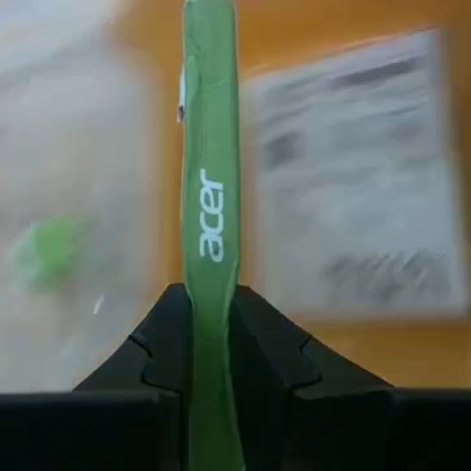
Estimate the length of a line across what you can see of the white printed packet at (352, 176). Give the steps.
True size ≈ 12.5 cm
Endpoints: (339, 54), (368, 317)
Apparent size = √((368 - 339)² + (317 - 54)²) = 265 px
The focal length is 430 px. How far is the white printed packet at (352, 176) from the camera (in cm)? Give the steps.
Depth = focal length × true size / apparent size = 430 × 12.5 / 265 = 20.3 cm
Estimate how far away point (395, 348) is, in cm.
18.2
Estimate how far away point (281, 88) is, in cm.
21.6
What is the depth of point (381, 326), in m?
0.185
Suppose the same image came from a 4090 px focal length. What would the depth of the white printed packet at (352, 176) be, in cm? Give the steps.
Depth = focal length × true size / apparent size = 4090 × 12.5 / 265 = 192.9 cm
